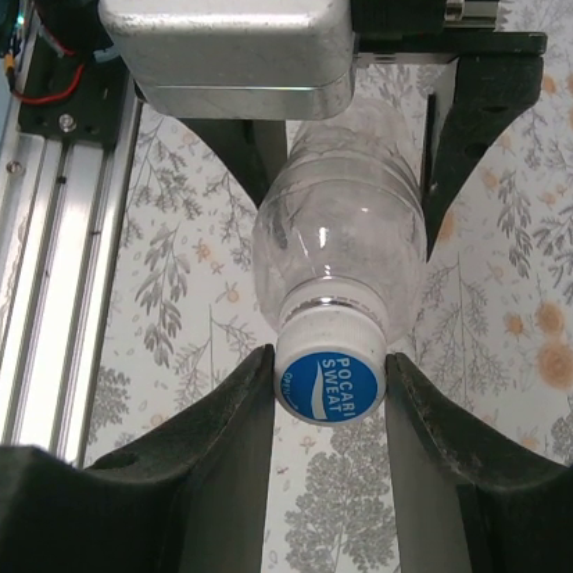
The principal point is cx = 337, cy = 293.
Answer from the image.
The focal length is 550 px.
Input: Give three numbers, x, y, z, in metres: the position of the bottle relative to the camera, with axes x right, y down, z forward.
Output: (0.001, -0.019, 0.166)
